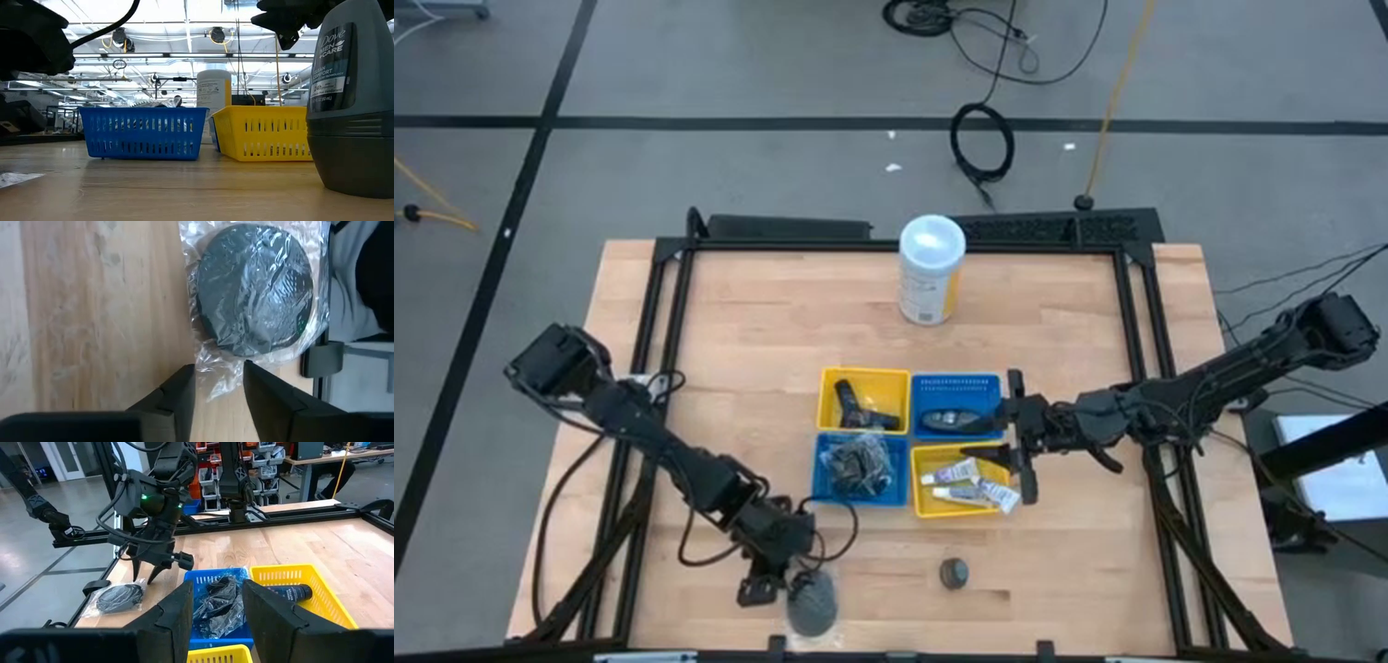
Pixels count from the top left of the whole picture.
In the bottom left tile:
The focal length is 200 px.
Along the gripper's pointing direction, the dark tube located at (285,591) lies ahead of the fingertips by 7 in.
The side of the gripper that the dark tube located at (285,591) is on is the right.
